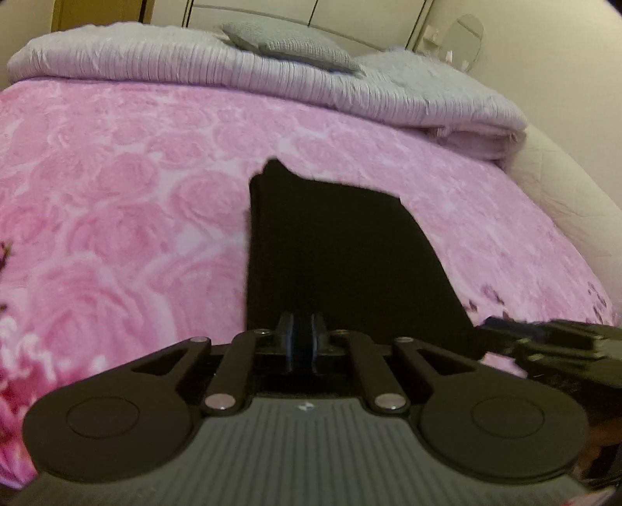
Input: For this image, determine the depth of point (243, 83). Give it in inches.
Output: 27.2 inches
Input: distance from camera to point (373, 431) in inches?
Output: 2.0 inches
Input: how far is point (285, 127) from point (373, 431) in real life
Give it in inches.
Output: 24.7 inches
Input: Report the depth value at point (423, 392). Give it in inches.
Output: 2.6 inches
